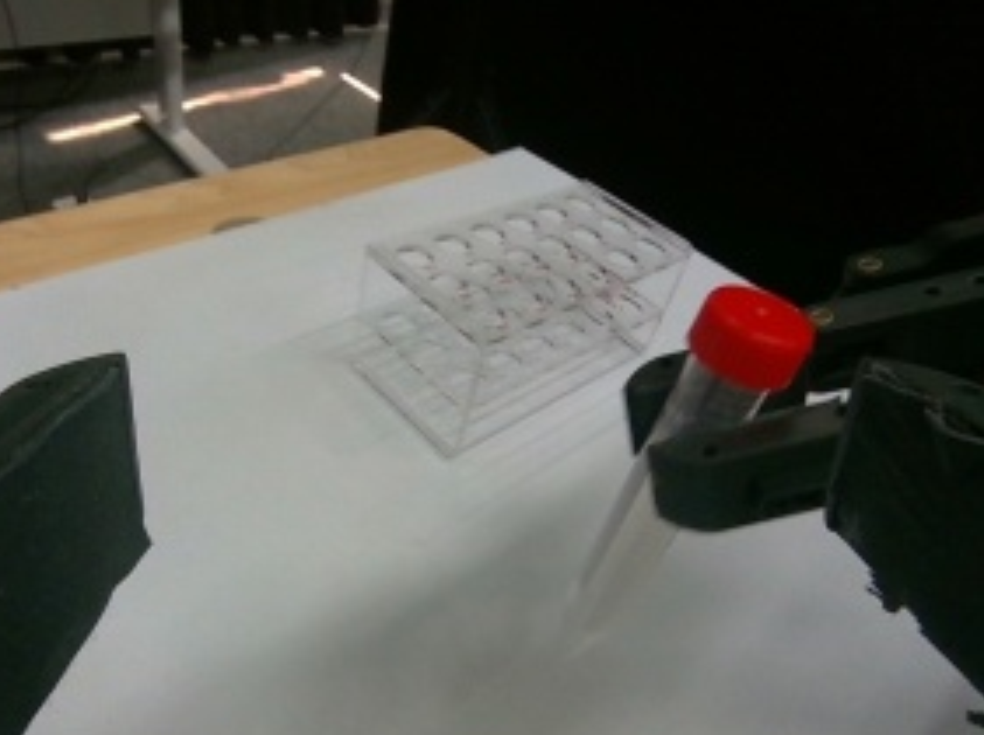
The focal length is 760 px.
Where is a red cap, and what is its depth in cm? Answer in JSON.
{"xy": [751, 337], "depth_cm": 13.8}
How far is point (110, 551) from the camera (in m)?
0.084
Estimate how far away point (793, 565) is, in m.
0.338
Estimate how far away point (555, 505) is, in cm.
34.4
